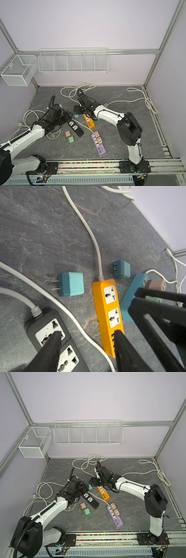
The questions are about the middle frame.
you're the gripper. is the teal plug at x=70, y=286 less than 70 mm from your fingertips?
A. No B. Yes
A.
